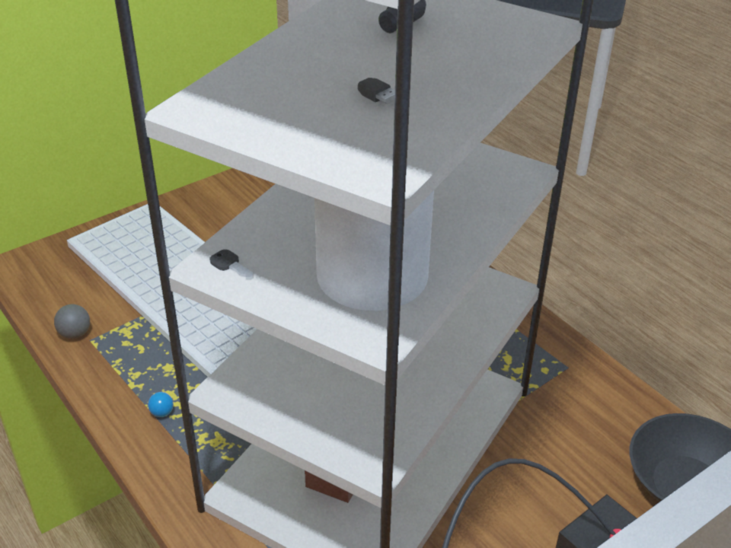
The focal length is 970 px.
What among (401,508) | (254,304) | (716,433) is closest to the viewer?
(254,304)

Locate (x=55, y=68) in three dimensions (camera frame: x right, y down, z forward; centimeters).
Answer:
(-41.2, -27.3, 128.7)

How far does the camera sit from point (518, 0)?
8.002ft

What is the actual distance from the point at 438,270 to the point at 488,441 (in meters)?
0.300

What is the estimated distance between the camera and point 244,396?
84.1 centimetres

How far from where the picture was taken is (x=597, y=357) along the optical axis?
110.3 centimetres

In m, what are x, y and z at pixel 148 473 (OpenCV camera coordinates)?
(-0.216, 0.200, 0.968)

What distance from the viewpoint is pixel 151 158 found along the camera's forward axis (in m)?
0.678

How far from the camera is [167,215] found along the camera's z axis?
1280mm

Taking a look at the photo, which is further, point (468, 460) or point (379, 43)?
point (468, 460)

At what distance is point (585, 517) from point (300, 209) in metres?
0.350

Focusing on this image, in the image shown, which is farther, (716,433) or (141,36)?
(141,36)

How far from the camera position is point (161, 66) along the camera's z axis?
54.49 inches

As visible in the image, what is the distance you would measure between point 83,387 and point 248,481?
23.9 cm

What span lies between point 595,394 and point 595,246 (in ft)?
4.620

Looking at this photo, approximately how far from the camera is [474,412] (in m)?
1.017

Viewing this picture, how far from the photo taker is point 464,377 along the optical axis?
861 mm
